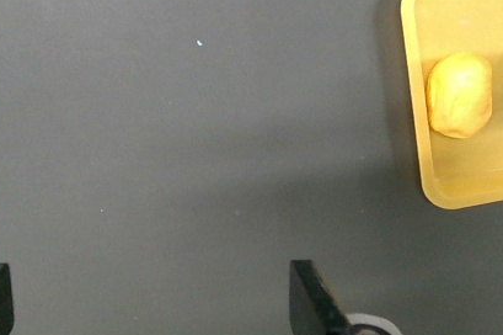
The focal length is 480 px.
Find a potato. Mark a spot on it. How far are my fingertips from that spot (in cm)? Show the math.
Where the fingertips would meet: at (152, 292), depth: about 16.4 cm
Potato: at (461, 79), depth: about 48.4 cm
Forward = object depth - fingertip depth = 48.4 - 16.4 = 32.0 cm
Right of the fingertips: about 29.6 cm
Down from the fingertips: about -9.6 cm
Total distance = sqrt(forward^2 + right^2 + down^2) = sqrt(32.0^2 + 29.6^2 + (-9.6)^2) = 44.6 cm
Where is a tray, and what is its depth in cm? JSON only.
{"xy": [493, 8], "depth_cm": 51.7}
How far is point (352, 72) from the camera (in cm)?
53.2
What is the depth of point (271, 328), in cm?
58.3
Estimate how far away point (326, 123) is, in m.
0.541
